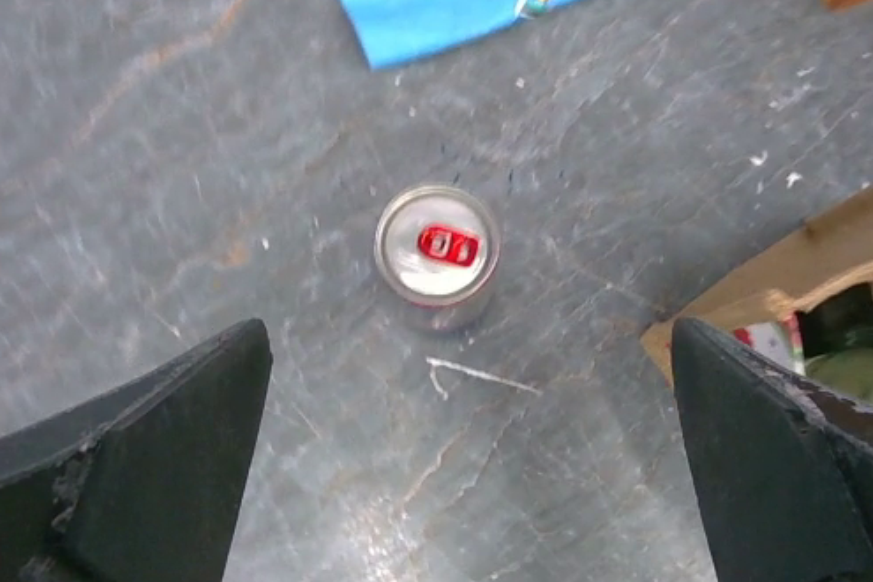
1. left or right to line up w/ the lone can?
Left.
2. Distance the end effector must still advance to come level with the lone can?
100 mm.
